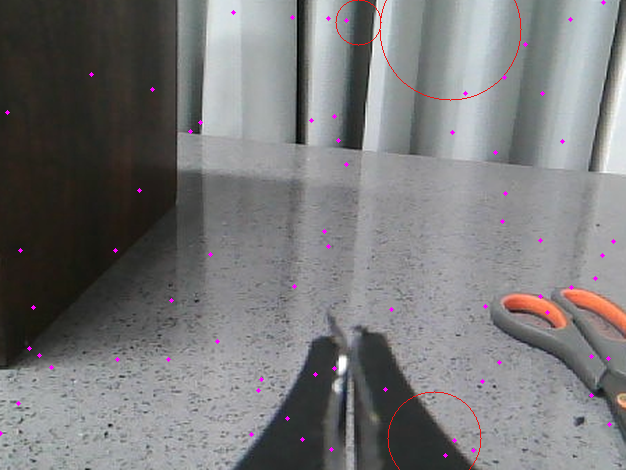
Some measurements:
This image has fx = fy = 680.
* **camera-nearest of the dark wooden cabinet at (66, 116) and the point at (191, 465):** point at (191, 465)
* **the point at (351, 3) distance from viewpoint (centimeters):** 71
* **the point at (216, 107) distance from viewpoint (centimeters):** 77
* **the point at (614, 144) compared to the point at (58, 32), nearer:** point at (58, 32)
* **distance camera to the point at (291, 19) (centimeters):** 73
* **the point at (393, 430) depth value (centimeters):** 8
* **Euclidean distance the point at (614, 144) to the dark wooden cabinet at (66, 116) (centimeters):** 59
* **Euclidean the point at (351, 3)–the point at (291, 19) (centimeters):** 7
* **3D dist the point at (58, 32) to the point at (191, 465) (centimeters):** 20
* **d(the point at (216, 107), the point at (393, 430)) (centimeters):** 71
